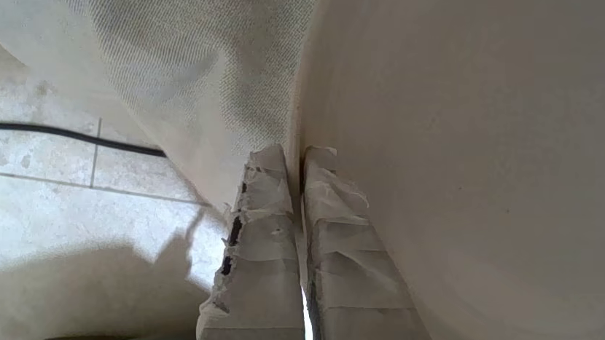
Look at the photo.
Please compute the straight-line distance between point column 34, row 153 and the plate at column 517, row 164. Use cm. ~53.7cm
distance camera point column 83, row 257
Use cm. ~57.1cm
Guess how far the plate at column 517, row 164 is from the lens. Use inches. ~7.6in
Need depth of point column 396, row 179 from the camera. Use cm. ~17.7cm
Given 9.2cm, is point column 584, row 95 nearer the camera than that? no
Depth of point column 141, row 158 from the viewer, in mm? ~575mm
